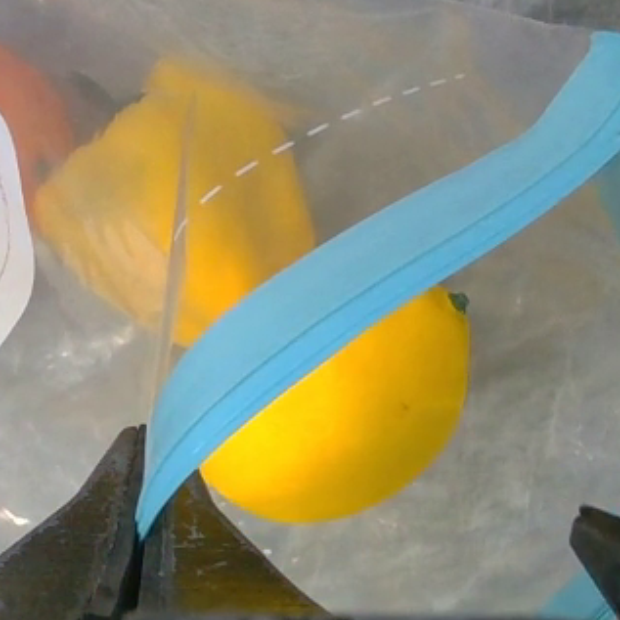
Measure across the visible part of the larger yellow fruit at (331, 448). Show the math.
Actual size ~ 7.3 cm
Opposite edges: (250, 510), (470, 344)
Size in pixels = sqrt((470 - 250)**2 + (510 - 344)**2) = 276 px
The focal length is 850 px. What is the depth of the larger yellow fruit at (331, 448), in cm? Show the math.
Distance from the camera = focal length * actual size / size in pixels = 850 * 7.3 / 276 = 22.5 cm
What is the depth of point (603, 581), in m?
0.163
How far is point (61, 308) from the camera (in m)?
0.329
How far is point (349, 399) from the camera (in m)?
0.209
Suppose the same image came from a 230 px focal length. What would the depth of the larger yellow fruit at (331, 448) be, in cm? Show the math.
Distance from the camera = focal length * actual size / size in pixels = 230 * 7.3 / 276 = 6.1 cm
